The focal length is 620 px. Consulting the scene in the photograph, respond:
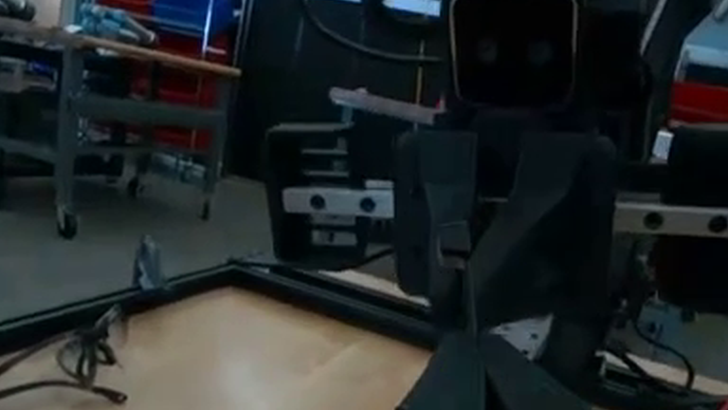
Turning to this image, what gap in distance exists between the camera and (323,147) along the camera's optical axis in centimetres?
24.0

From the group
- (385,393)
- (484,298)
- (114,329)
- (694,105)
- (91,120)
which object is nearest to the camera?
(484,298)

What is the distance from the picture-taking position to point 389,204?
23.4 centimetres

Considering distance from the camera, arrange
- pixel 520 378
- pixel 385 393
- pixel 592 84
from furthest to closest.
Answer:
pixel 385 393 → pixel 592 84 → pixel 520 378

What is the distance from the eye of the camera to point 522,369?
0.281 feet

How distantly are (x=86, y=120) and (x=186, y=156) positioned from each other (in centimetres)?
66.2

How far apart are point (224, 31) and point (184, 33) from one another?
284 mm

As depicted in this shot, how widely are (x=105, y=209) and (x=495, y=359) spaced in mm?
4003

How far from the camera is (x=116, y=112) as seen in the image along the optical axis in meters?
3.515

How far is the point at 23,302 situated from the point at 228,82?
2.193m

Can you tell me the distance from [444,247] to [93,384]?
1.114 ft

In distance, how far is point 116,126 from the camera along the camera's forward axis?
3961 mm

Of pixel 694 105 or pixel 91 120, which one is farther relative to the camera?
pixel 91 120

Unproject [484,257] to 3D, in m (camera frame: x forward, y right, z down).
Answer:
(0.159, 0.032, 0.014)

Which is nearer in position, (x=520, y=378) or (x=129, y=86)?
(x=520, y=378)

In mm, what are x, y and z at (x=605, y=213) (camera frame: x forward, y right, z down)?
(185, 76, 3)

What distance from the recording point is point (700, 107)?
11.005ft

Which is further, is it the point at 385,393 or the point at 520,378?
the point at 385,393

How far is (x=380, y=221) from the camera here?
0.797 feet

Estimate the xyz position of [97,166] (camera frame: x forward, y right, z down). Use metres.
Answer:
(4.022, -1.636, -0.230)

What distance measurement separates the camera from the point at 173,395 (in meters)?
0.429

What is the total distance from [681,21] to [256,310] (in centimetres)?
44.7

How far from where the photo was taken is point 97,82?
3738mm
